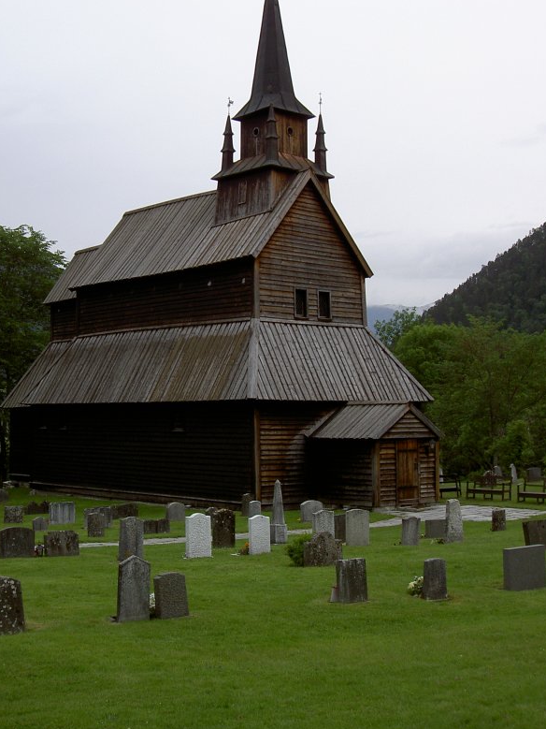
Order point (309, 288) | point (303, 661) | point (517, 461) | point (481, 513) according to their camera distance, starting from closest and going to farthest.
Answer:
point (303, 661) → point (481, 513) → point (309, 288) → point (517, 461)

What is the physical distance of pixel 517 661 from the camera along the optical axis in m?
10.8

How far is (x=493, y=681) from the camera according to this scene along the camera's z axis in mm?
10066

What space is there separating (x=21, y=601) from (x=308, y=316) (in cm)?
2267

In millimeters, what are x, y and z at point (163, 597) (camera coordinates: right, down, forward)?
(-1524, 3218, 13132)

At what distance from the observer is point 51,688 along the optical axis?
1021 centimetres

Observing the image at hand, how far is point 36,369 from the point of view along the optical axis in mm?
42255

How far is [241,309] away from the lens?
108 ft

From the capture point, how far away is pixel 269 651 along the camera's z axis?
1173 centimetres

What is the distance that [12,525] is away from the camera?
88.8 ft

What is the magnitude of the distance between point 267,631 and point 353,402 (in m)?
20.0

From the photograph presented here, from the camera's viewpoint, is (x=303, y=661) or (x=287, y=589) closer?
(x=303, y=661)

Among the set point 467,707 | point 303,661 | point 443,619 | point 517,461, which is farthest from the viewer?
point 517,461

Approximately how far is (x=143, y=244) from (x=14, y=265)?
11.0 m

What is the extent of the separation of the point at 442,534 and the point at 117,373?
59.5 feet

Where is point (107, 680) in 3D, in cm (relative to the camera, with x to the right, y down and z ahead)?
(-181, 346, 1043)

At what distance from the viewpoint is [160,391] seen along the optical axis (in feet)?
110

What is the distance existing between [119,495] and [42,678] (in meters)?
26.1

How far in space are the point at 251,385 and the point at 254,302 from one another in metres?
3.67

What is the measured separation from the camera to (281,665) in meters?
11.0

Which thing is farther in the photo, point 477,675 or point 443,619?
point 443,619

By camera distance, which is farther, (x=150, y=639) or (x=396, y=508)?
(x=396, y=508)

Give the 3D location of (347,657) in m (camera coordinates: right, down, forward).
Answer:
(0.87, 3.45, 11.31)
